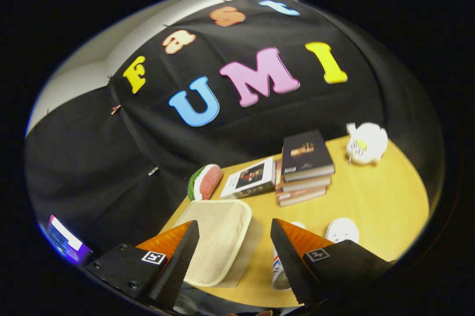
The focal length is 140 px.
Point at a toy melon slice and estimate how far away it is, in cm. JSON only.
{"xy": [206, 181], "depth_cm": 72.7}
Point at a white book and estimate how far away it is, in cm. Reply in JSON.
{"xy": [250, 177], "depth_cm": 62.1}
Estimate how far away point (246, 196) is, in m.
0.613
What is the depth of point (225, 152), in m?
1.012
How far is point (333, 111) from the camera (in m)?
0.656
